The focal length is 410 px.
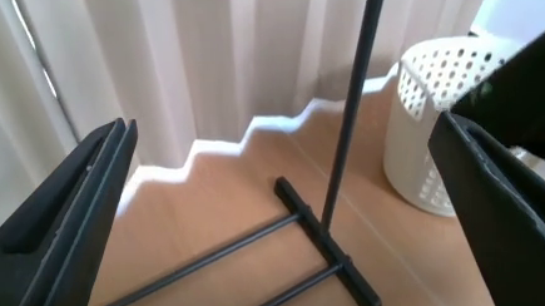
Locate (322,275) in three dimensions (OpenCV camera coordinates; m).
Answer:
(0.110, 0.272, 0.922)

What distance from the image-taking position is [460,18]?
1425 mm

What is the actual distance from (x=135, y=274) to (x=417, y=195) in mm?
705

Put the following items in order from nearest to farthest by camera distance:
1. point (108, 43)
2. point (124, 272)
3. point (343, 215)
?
1. point (108, 43)
2. point (124, 272)
3. point (343, 215)

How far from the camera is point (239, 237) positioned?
100.2cm

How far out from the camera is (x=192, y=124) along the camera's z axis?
1.086 m

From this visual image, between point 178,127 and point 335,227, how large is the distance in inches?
18.25

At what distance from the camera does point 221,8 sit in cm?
84.8

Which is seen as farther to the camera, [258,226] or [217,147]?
[217,147]

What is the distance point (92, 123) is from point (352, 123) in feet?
1.770

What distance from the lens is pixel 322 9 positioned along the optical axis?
1063mm

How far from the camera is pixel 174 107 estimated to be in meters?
0.965

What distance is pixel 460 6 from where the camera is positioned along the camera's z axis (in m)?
1.380

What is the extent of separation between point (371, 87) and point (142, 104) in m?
0.803

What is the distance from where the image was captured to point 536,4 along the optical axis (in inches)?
51.03

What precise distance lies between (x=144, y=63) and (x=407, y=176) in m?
0.670

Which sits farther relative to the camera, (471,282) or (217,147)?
(217,147)

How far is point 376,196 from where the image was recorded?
110.2 cm

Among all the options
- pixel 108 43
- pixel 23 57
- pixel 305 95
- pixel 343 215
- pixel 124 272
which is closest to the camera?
pixel 23 57

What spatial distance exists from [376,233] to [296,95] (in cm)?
44.1

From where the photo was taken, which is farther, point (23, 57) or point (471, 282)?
point (471, 282)

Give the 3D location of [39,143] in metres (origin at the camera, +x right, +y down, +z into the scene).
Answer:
(-0.473, -0.019, 0.802)

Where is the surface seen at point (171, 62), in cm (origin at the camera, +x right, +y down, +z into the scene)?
(-22.5, -20.2, 89.0)
